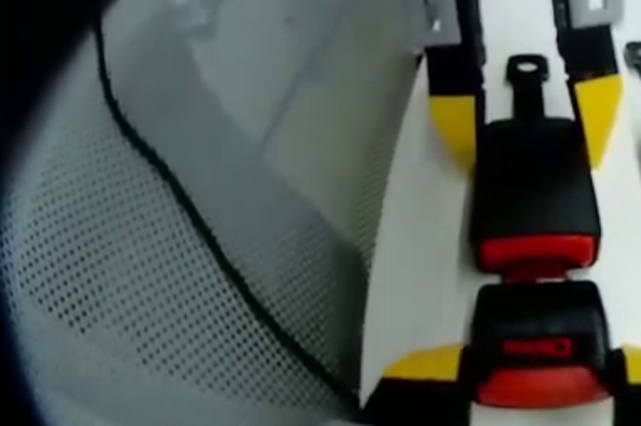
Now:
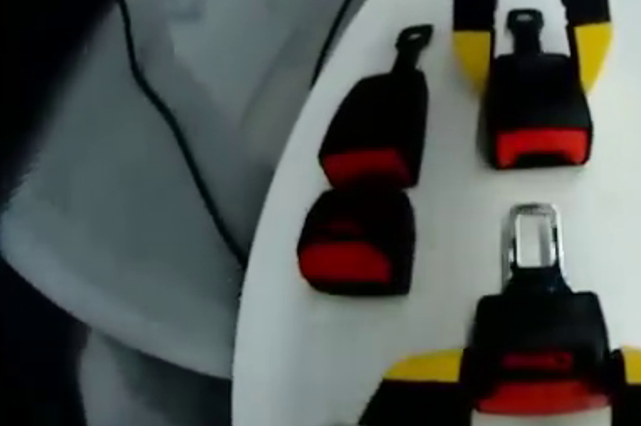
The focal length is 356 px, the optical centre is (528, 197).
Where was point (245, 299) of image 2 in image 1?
hidden
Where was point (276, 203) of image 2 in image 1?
[387, 289]
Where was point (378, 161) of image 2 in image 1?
[562, 248]
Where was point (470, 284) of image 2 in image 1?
out of view
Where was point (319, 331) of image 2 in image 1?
out of view
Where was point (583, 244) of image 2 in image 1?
out of view
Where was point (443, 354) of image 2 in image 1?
on the gripper
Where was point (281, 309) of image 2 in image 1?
out of view
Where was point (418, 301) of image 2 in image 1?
hidden
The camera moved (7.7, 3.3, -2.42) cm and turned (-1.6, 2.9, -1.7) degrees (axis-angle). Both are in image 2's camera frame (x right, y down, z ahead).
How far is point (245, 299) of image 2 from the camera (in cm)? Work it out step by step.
In image 1: hidden, so can't triangulate
Depth ≈ 14.5 cm
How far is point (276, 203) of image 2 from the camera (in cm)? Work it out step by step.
In image 1: (387, 289)
Lens distortion: too large to triangulate
Depth ≈ 17.5 cm
